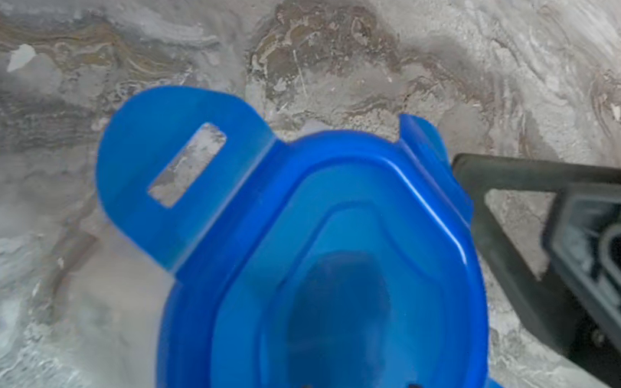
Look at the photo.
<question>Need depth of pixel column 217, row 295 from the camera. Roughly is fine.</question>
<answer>Around 10 cm</answer>
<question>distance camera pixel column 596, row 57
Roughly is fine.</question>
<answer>Around 50 cm</answer>
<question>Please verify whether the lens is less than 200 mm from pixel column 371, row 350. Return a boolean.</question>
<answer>True</answer>
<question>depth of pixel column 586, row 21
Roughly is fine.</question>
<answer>Around 49 cm</answer>
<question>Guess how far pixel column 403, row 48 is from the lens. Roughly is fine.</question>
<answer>Around 33 cm</answer>
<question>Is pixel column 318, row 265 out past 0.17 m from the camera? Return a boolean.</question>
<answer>False</answer>
